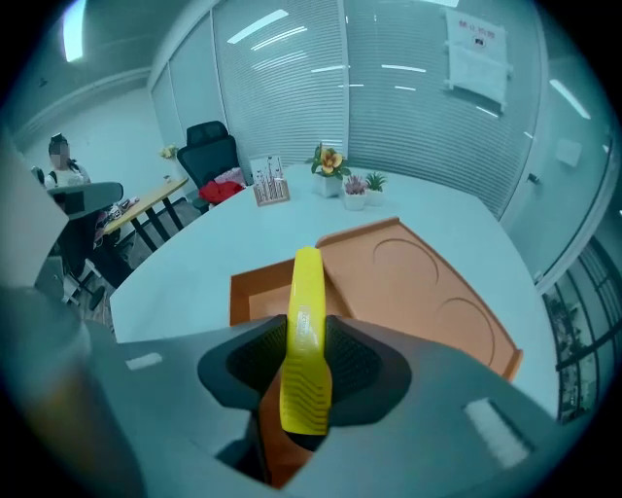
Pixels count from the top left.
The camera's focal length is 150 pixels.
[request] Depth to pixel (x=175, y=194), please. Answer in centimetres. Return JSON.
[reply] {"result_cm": 253}
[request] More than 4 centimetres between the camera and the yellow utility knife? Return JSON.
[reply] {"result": true}
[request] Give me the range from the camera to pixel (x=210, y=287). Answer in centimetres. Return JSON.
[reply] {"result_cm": 23}
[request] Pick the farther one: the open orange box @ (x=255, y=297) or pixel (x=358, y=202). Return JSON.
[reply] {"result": "pixel (x=358, y=202)"}
